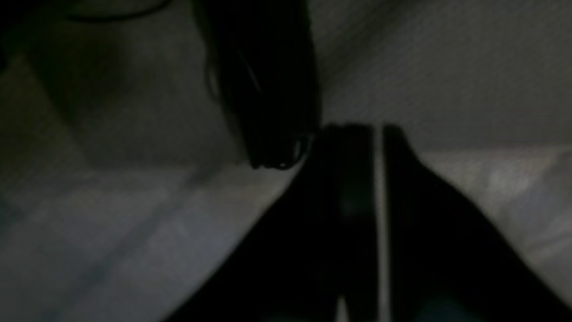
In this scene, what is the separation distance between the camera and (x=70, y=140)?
0.827 metres

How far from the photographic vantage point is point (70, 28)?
0.707 m

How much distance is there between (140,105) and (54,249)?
0.404 m

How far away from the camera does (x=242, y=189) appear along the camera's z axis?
0.847m

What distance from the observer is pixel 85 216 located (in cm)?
93.0

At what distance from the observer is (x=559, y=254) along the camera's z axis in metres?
0.829

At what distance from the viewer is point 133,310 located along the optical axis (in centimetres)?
108.7

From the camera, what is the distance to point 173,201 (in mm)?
882

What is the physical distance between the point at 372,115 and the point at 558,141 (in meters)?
0.298

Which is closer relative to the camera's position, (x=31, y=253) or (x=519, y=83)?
(x=519, y=83)

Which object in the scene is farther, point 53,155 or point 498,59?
point 53,155

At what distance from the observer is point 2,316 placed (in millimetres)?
1142

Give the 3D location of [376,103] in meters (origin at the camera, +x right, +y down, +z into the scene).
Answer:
(0.134, -0.083, 0.684)

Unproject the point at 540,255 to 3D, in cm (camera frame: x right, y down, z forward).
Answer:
(48.9, 18.2, 83.4)

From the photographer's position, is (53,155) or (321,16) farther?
(53,155)

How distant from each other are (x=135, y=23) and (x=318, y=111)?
26.3cm

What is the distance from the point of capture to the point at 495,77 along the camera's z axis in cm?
63.5

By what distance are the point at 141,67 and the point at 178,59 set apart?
0.057m

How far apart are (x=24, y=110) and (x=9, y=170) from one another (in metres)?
0.139

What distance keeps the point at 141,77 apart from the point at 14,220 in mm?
421

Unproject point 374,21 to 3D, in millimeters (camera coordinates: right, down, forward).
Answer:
(116, -179, 613)
